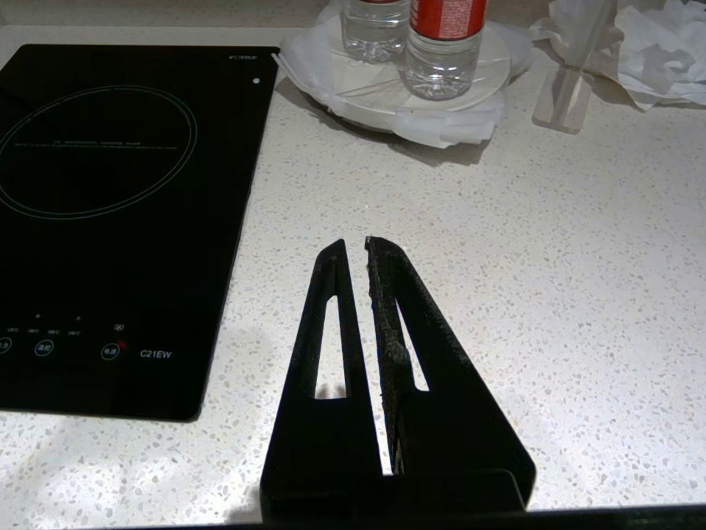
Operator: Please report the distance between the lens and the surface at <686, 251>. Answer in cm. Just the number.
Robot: 38.2
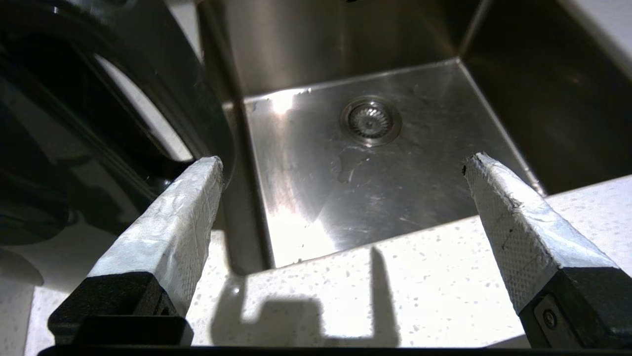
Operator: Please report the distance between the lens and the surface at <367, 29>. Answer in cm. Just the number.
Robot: 56.0
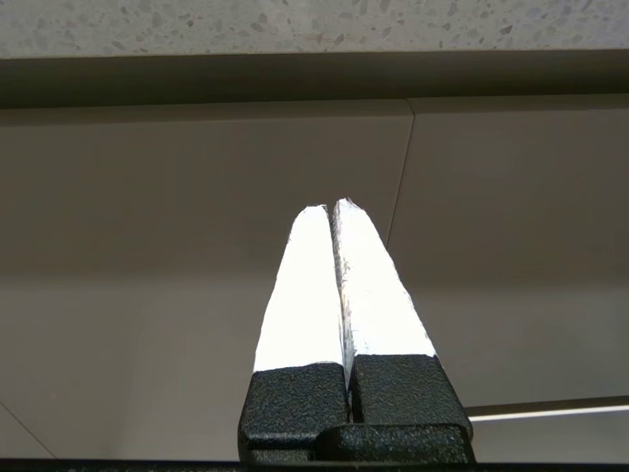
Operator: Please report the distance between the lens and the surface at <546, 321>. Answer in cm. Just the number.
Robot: 33.6
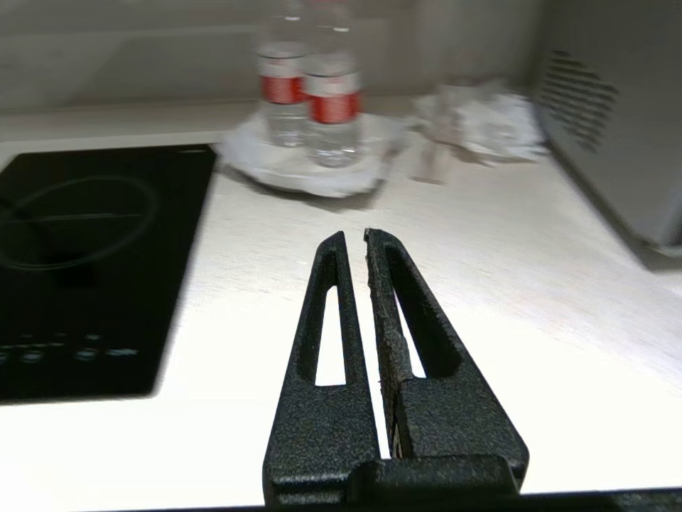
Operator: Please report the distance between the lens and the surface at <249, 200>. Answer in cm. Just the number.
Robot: 57.4
